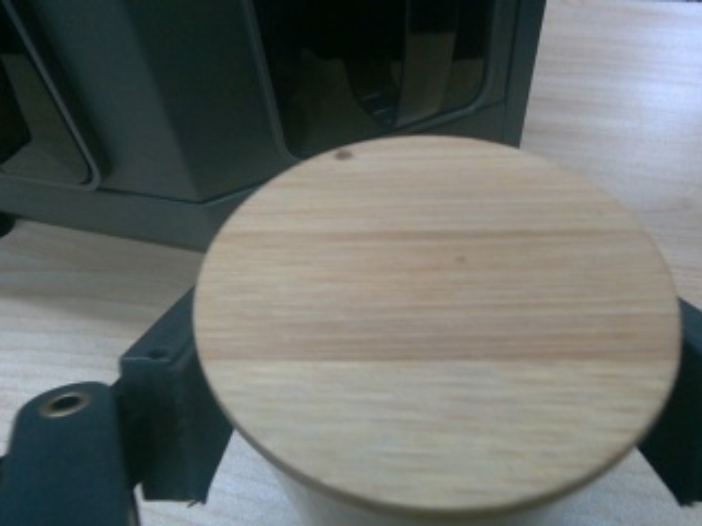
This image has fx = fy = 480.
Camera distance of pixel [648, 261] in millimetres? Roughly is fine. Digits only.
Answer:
67
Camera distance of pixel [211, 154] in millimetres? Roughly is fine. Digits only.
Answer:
137
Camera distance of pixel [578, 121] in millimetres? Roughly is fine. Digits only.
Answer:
228
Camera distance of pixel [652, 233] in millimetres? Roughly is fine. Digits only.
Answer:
173
